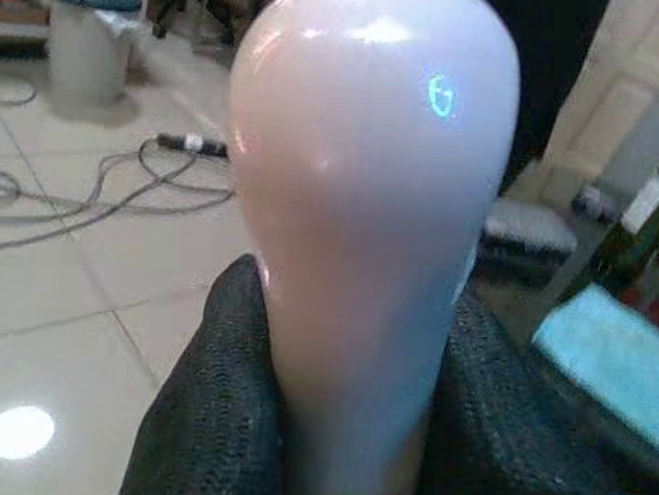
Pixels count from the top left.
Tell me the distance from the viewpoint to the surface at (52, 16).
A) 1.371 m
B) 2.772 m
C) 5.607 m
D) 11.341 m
A
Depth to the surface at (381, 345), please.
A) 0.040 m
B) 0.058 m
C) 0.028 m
B
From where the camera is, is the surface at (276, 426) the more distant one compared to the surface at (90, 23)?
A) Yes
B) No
B
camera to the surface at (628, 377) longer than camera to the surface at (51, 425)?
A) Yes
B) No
B
